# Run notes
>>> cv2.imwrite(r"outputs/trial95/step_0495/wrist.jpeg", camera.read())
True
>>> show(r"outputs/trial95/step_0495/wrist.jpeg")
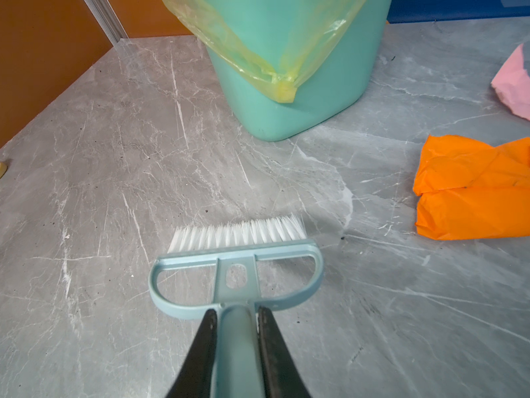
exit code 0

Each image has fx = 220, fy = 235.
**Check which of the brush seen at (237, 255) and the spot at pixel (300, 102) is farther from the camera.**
the spot at pixel (300, 102)

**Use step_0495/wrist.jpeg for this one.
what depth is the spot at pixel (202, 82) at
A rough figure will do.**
~42 cm

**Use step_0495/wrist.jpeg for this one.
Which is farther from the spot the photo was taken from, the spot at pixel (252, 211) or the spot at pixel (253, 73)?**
the spot at pixel (252, 211)

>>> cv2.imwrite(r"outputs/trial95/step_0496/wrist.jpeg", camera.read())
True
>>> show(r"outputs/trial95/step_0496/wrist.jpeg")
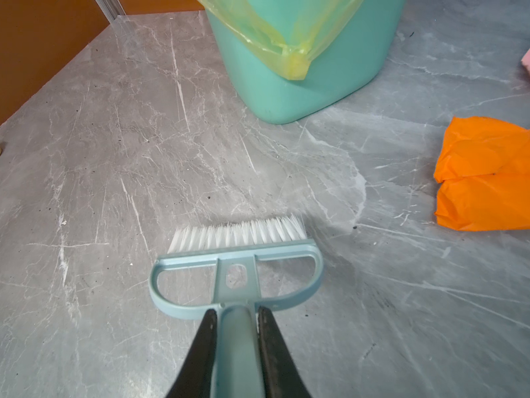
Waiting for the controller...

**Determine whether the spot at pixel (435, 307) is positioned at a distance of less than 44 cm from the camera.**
yes

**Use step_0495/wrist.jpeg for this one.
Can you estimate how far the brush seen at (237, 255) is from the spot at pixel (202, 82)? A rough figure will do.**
~38 cm

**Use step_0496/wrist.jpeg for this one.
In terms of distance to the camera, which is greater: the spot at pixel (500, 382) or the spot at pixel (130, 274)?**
the spot at pixel (130, 274)

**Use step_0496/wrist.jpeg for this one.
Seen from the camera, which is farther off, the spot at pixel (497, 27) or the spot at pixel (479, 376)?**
the spot at pixel (497, 27)

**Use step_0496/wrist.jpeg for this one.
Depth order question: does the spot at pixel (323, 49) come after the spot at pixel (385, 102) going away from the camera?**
no

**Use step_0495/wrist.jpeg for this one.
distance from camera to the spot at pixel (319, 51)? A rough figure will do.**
~19 cm

